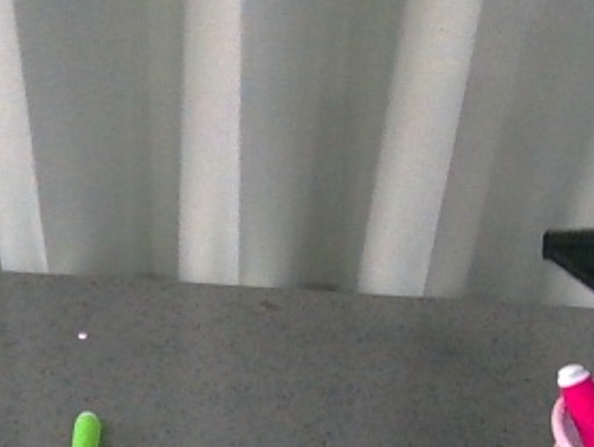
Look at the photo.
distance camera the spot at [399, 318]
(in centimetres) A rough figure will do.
66 centimetres
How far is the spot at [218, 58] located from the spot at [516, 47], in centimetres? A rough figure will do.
20 centimetres
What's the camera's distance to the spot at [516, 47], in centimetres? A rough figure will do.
61 centimetres
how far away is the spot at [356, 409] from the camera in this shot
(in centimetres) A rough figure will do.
55 centimetres
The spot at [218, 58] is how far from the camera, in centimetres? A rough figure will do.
58 centimetres
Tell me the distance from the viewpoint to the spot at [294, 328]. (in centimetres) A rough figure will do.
63 centimetres
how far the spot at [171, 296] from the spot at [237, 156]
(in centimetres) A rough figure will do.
12 centimetres
